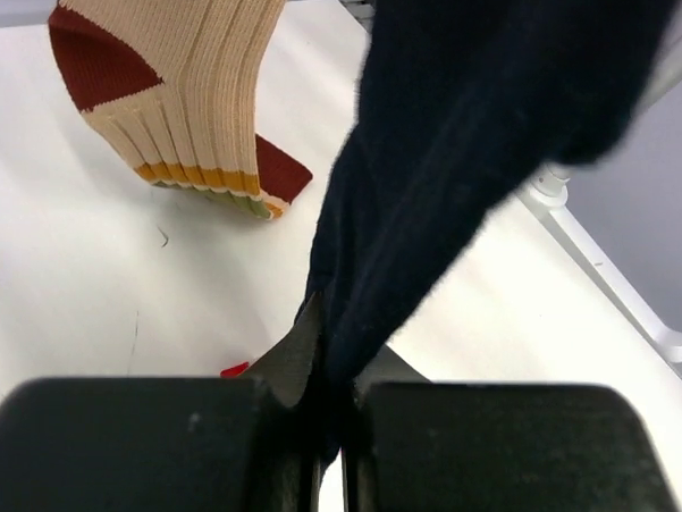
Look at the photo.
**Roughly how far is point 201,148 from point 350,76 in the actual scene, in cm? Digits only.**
24.8

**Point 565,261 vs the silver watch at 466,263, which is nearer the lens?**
Can't see any silver watch

